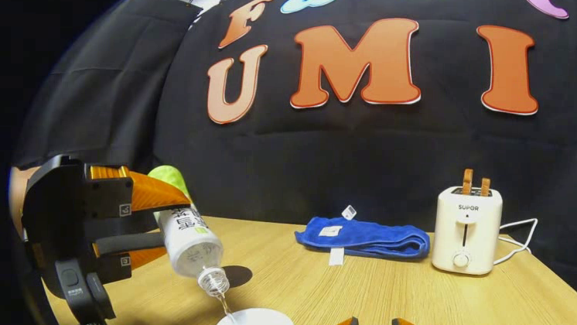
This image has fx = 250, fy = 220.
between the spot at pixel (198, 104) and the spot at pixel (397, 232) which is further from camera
the spot at pixel (198, 104)
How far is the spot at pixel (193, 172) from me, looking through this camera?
96.8 cm
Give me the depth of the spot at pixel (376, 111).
59.7 cm
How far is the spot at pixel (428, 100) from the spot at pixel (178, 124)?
95.0 cm
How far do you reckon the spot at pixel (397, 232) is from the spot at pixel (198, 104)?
87.5 cm
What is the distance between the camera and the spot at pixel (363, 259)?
46.2 cm
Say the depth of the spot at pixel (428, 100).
52.0 cm
